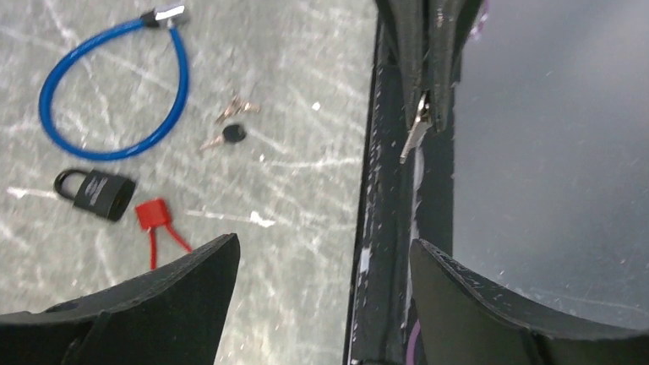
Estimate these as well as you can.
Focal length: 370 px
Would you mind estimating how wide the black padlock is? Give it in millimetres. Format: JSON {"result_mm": 49}
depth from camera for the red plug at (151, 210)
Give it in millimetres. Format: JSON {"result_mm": 432}
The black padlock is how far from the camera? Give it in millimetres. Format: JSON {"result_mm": 425}
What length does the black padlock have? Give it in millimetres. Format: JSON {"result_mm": 93}
